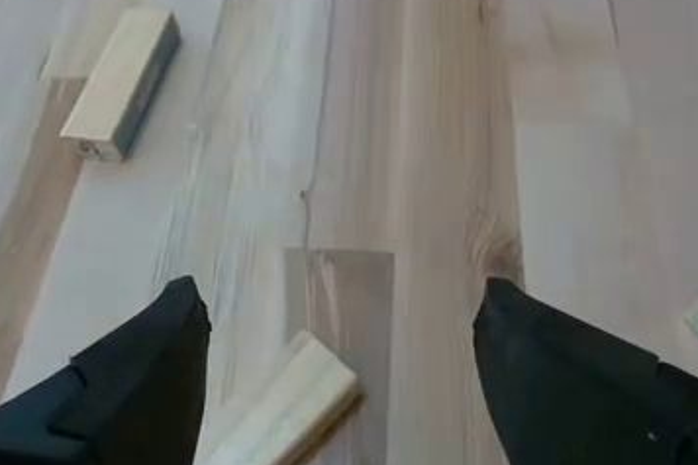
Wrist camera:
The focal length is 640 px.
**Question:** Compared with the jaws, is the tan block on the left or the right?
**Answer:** That's left.

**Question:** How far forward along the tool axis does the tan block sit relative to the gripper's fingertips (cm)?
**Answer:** Looks like 5.5 centimetres.

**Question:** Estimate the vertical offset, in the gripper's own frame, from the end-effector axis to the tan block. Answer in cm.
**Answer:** The tan block is 7.0 centimetres down.

